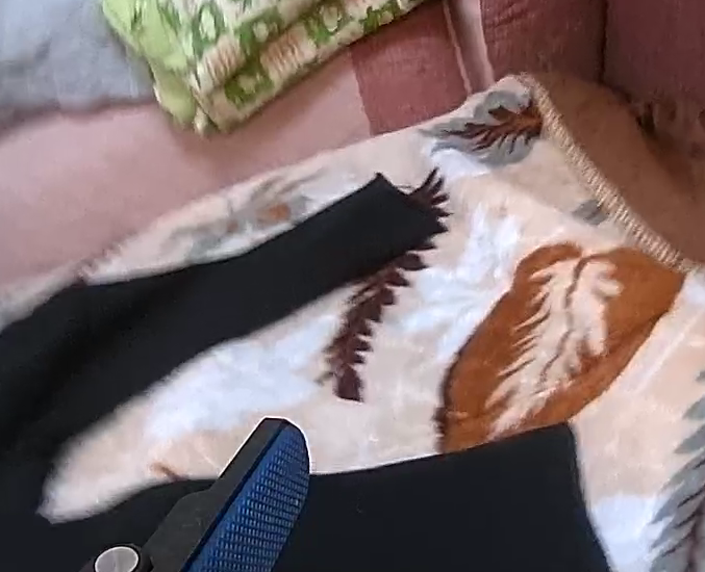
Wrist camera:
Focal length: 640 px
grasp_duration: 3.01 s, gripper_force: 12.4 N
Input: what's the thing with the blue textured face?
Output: It's a finger of the gripper.
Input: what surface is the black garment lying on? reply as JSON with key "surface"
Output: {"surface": "patterned blanket"}
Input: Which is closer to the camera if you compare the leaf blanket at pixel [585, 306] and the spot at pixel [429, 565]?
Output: The spot at pixel [429, 565]
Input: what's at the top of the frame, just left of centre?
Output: folded green and white patterned fabric
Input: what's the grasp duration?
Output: 3.01 s
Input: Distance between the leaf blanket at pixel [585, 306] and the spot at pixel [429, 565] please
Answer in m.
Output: 0.154 meters
